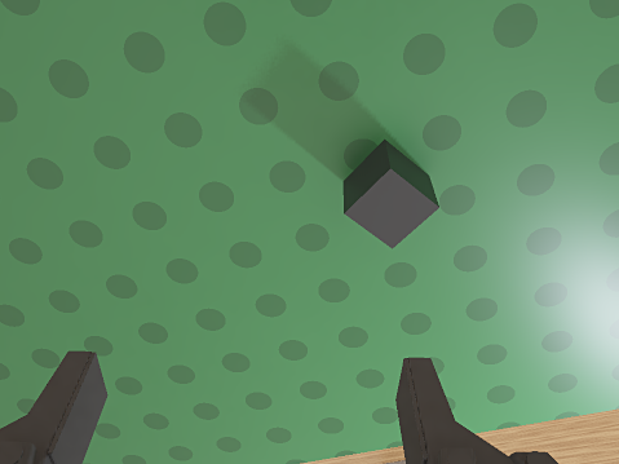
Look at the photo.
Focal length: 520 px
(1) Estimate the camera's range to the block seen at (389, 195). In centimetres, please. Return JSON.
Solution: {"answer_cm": 32.9}
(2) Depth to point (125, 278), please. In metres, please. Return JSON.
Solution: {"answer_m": 0.432}
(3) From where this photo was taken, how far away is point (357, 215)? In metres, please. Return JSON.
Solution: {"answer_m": 0.338}
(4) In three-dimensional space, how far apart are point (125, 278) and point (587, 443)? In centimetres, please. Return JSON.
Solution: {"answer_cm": 156.6}
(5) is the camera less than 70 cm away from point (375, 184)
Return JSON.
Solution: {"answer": true}
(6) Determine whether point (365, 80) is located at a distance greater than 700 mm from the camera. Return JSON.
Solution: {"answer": false}
